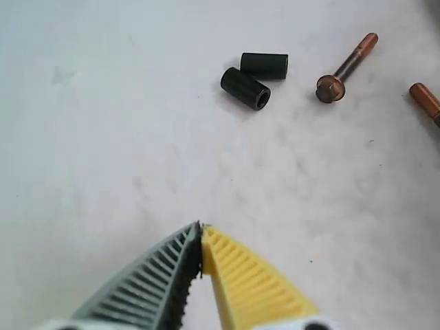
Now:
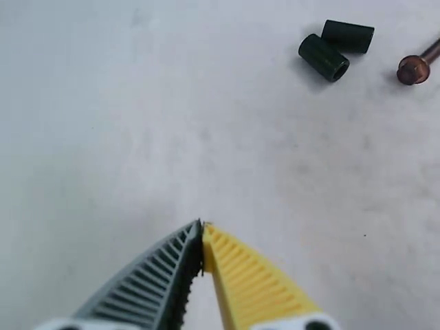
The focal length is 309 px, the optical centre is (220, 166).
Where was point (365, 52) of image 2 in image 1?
[284, 78]
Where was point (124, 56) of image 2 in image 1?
[46, 113]
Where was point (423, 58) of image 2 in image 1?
[336, 76]
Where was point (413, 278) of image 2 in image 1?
[368, 296]
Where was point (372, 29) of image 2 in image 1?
[286, 56]
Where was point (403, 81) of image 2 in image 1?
[323, 100]
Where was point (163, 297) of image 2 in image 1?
on the gripper
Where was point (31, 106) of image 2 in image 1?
out of view
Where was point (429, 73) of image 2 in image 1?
[344, 90]
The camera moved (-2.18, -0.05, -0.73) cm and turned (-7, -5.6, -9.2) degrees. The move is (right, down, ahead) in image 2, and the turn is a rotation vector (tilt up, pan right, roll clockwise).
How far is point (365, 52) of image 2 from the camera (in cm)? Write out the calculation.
In image 1: (284, 78)
Lens distortion: small
Corrected for the turn = (284, 78) rotated by (7, 5.6, 9.2) degrees = (337, 47)
Shift in x = 337 - 365 = -28 px
Pixels from centre = 337 - 220 = 117 px
Depth = (focal length * move right - pixels from centre * move ahead) / shift = (309 * (-2.18) - 117 * (-0.73)) / (-28) = (-673.62 - (-85.41)) / (-28) = -588.21 / (-28) = 21.0 cm
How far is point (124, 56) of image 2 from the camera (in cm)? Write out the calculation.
In image 1: (46, 113)
Lens distortion: small
Corrected for the turn = (46, 113) rotated by (7, 5.6, 9.2) degrees = (92, 52)
Shift in x = 92 - 124 = -32 px
Pixels from centre = 92 - 220 = -128 px
Depth = (focal length * move right - pixels from centre * move ahead) / shift = (309 * (-2.18) - (-128) * (-0.73)) / (-32) = (-673.62 - 93.44) / (-32) = -767.06 / (-32) = 24.0 cm
